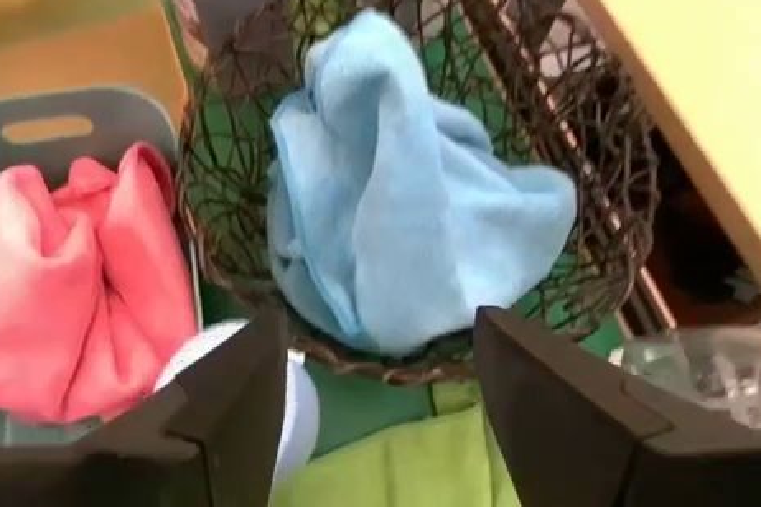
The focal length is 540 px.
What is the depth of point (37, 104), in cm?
34.7
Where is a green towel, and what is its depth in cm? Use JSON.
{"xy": [406, 489], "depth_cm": 36.9}
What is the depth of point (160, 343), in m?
0.369
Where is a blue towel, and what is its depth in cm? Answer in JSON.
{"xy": [420, 231], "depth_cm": 25.9}
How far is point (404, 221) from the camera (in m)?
0.258
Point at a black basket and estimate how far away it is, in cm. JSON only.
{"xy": [519, 63], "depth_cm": 43.6}
